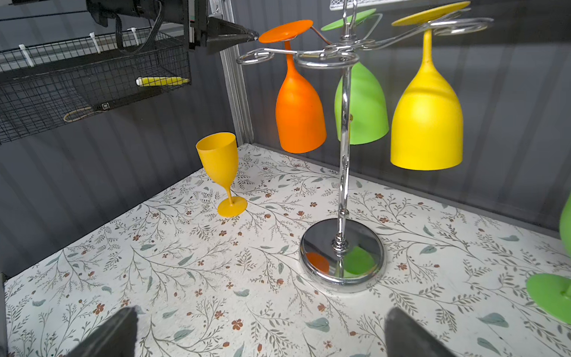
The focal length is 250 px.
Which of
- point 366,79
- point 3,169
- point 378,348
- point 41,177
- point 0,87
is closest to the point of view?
point 378,348

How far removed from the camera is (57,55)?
0.466m

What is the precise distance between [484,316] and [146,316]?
19.53 inches

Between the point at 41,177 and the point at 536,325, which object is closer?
the point at 536,325

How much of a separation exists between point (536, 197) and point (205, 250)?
0.614 metres

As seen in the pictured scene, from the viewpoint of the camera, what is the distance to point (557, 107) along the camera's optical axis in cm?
42.3

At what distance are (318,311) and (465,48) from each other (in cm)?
47.0

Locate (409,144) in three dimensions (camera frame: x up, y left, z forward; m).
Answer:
(0.040, -0.156, 0.339)

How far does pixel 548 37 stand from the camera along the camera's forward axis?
0.395m

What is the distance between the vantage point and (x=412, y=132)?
13.07 inches

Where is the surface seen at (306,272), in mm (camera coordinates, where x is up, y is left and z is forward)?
(-151, -33, 439)

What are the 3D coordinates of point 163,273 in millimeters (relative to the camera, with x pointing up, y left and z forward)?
(-170, 237, 460)

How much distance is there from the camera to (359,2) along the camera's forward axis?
1.301 ft

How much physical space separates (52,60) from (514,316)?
0.872 metres

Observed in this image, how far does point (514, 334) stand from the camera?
34.5 cm

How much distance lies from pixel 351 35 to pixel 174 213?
1.743ft

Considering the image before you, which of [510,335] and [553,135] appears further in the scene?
[553,135]

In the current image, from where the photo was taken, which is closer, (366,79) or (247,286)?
(366,79)

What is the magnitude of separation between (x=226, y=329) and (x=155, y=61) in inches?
24.01

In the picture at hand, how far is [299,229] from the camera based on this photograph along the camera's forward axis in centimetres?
52.4

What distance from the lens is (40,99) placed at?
45.5 cm

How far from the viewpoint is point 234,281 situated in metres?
0.434

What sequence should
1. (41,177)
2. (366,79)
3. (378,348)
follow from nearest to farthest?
(378,348) < (366,79) < (41,177)
